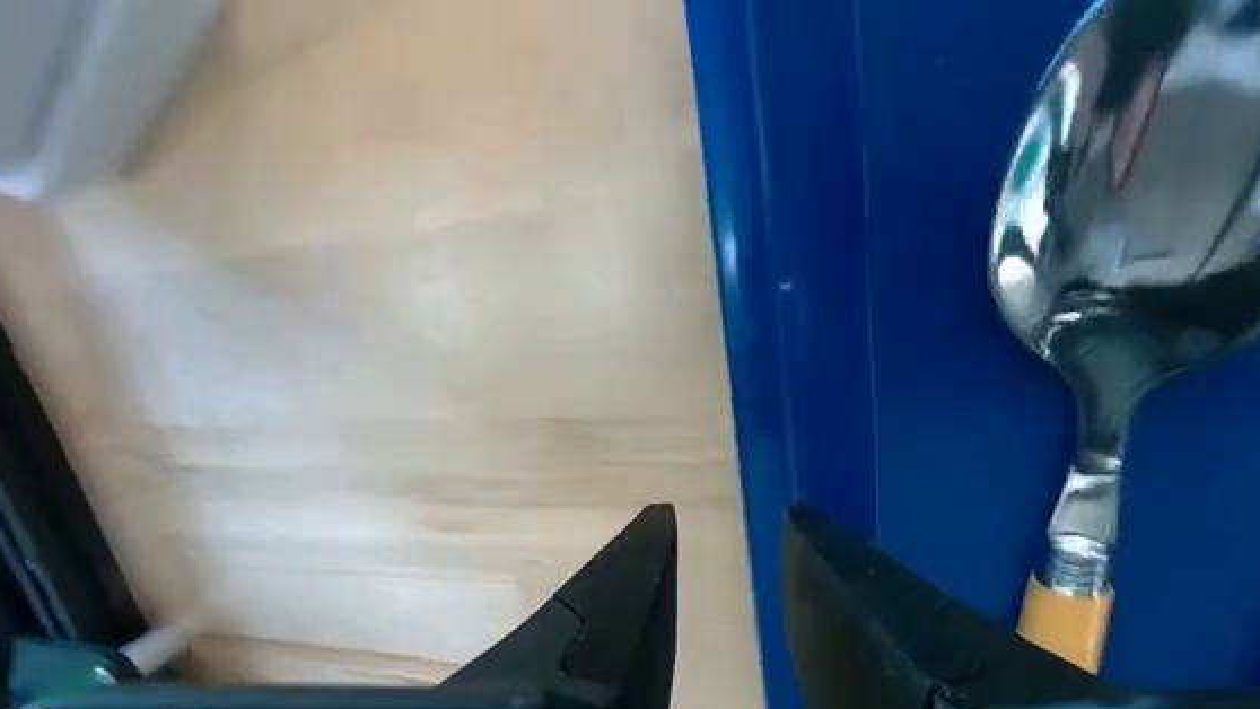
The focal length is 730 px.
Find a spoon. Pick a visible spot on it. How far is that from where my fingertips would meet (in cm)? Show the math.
Where the fingertips would meet: pixel (736, 540), depth ≈ 11.0 cm
Spoon: pixel (1177, 195), depth ≈ 9.7 cm
Ahead = object depth − fingertip depth = 9.7 − 11.0 = -1.3 cm
Right of the fingertips ≈ 5.8 cm
Down from the fingertips ≈ -4.8 cm
Total distance = √(ahead² + right² + down²) = √((-1.3)² + 5.8² + (-4.8)²) = 7.6 cm
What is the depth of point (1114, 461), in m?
0.117
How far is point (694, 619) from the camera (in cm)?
17.7
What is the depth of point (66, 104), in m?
0.155
